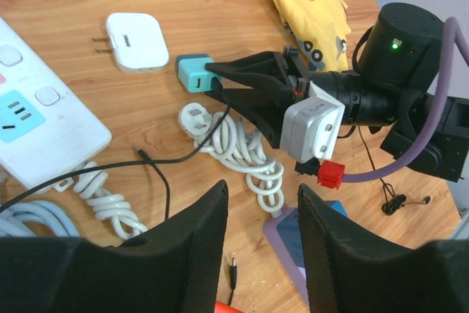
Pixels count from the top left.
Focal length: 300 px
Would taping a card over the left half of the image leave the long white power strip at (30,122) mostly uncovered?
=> no
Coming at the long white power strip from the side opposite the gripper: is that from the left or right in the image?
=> left
